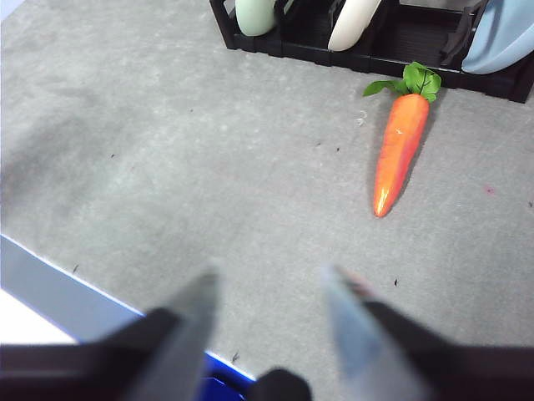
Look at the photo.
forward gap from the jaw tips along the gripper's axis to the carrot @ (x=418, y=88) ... 0.32 metres
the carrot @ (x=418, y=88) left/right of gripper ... right
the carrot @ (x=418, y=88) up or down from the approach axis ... up
